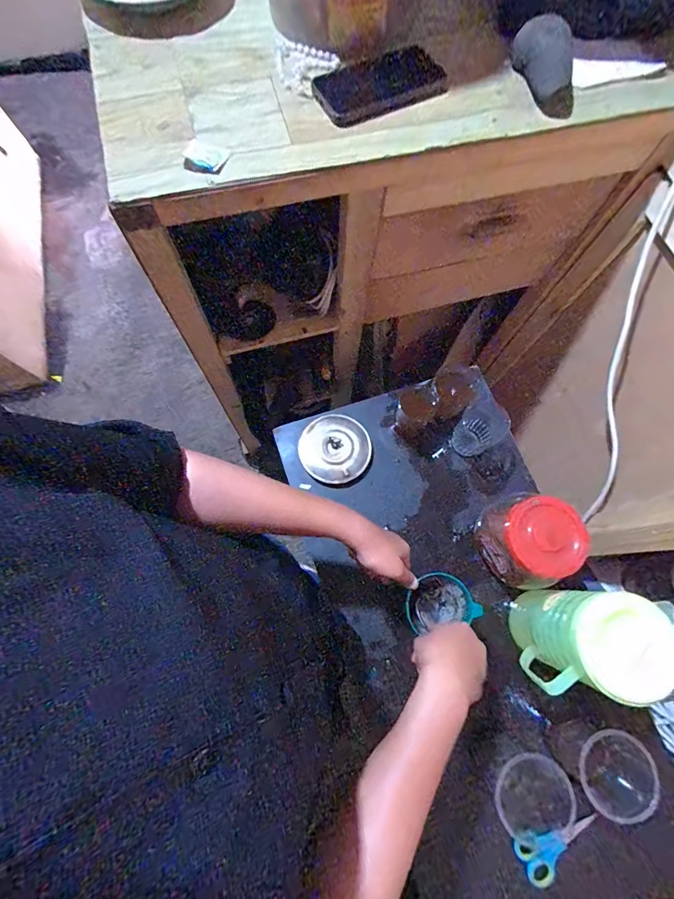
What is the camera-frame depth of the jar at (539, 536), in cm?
57.1
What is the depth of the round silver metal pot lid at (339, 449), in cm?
68.0
